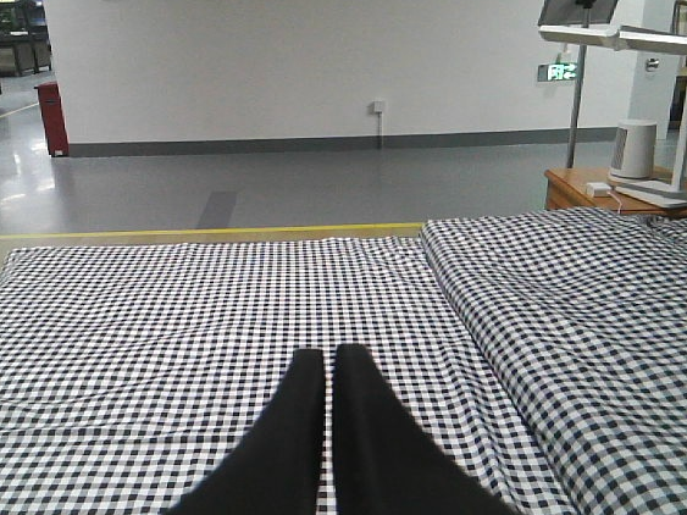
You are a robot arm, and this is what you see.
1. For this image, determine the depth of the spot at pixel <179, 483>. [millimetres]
Depth: 730 millimetres.
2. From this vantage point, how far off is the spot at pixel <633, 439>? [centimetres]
Its depth is about 69.1 centimetres.
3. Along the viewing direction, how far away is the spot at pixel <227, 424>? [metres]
0.834 metres or so.
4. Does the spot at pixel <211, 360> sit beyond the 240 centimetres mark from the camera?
no
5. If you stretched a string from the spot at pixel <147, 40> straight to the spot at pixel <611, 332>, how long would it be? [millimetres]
Just about 4047 millimetres.
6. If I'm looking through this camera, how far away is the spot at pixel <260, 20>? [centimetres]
It's about 419.0 centimetres away.
